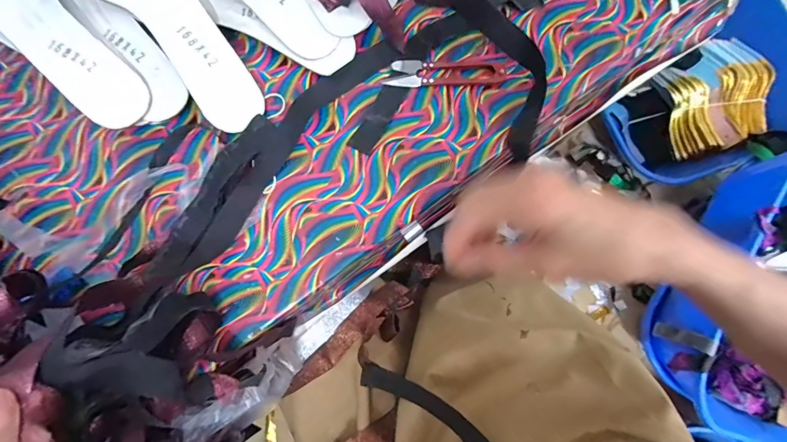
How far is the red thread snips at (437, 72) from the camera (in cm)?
35.8
